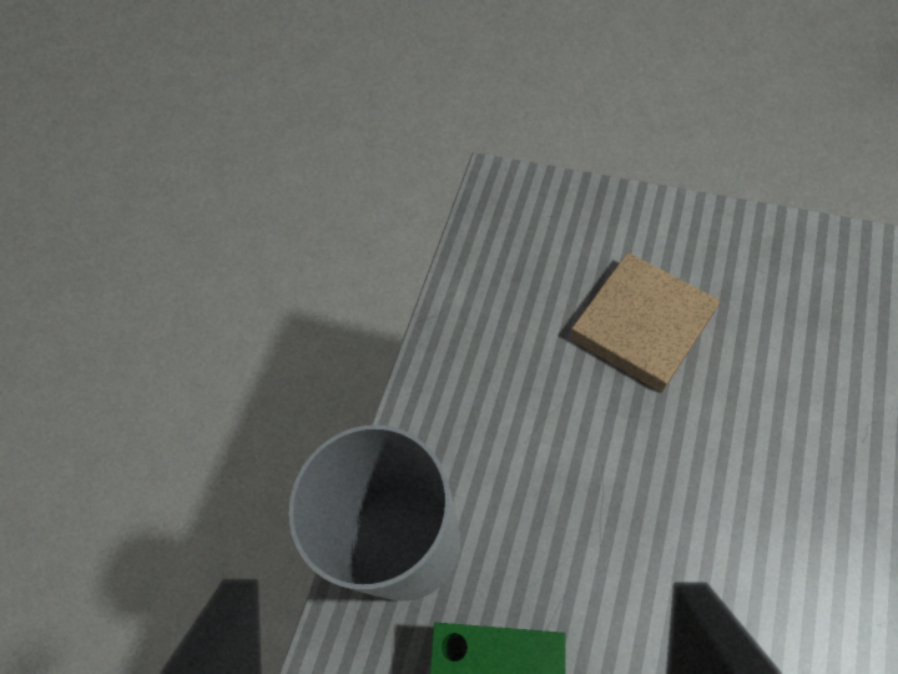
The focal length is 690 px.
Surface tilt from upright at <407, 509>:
90 degrees
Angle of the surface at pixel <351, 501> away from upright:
3 degrees
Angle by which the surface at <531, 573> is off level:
0 degrees
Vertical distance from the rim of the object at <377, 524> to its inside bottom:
0.12 m
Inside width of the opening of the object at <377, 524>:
0.09 m
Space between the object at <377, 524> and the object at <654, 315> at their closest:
0.16 m
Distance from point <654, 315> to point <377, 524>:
0.26 m
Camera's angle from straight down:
27 degrees
